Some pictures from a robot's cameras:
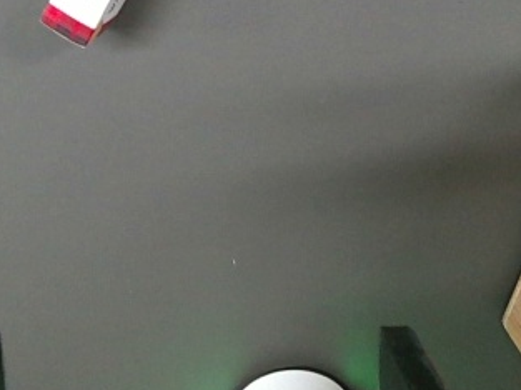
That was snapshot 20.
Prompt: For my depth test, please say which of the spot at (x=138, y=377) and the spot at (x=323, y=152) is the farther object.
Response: spot at (x=138, y=377)

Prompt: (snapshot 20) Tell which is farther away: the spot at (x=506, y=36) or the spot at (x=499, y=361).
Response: spot at (x=499, y=361)

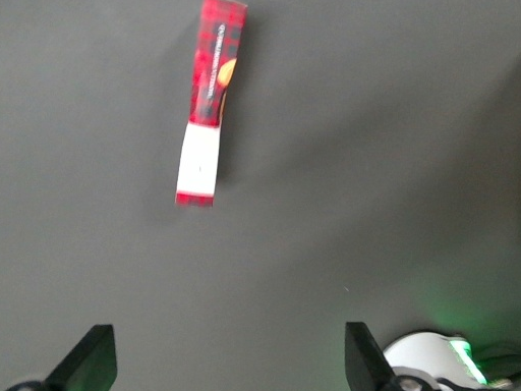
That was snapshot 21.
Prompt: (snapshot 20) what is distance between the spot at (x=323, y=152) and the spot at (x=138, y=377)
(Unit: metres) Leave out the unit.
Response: 0.337

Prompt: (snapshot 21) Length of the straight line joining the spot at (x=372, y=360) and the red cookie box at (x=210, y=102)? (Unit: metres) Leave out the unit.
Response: 0.320

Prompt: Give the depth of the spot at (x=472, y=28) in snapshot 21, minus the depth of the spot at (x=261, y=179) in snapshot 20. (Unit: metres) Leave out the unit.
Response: -0.159

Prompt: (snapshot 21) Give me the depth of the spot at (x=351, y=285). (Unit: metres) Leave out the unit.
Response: 0.612

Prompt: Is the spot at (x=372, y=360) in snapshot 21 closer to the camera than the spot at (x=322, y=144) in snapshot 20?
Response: Yep.

